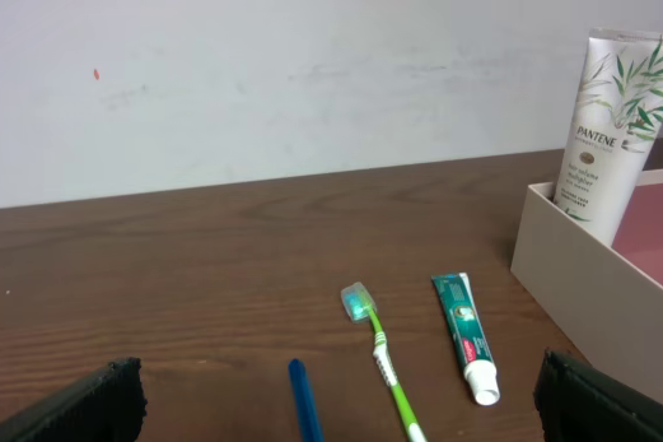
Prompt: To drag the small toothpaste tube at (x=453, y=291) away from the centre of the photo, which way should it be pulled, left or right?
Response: Right.

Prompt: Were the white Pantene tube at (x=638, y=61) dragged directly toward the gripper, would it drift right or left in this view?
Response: Left.

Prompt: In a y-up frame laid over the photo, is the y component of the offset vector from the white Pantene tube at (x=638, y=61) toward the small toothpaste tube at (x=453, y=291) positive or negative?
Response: Negative.

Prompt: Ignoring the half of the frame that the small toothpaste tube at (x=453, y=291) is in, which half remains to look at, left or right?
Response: Left.

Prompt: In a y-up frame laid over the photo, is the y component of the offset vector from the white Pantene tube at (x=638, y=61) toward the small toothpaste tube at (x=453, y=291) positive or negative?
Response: Negative.

